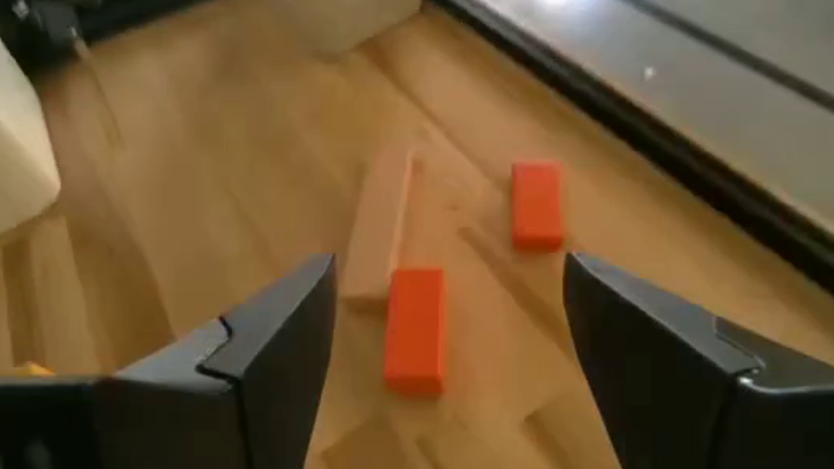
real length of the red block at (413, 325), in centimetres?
roughly 6.5 cm
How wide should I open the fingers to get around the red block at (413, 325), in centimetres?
roughly 2.9 cm
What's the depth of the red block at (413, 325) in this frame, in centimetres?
roughly 26.7 cm
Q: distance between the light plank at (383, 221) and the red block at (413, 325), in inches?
roughly 3.2 in
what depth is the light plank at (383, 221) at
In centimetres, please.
roughly 33.0 cm
